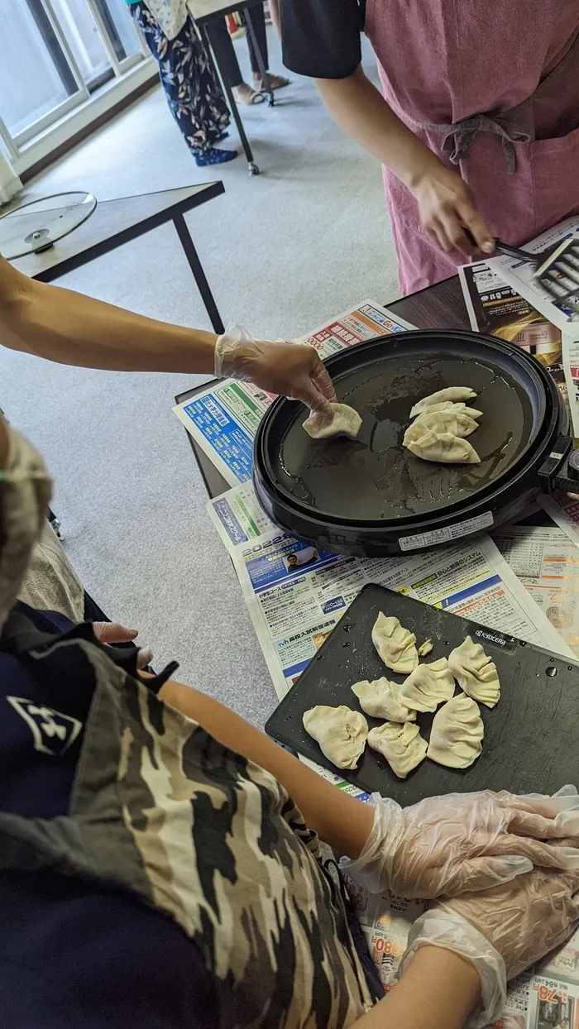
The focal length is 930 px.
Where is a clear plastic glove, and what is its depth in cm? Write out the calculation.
Position in the image: (275, 368)
Opposite edges: (216, 342), (337, 397)
Size in the image = √((337 − 216)² + (397 − 342)²) = 133 px
Actual size ≈ 17.0 cm
Distance = focal length × actual size ÷ size in the image = 930 × 17.0 ÷ 133 = 118.9 cm
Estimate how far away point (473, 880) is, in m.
0.878
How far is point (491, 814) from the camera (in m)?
0.876
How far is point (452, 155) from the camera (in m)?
1.309
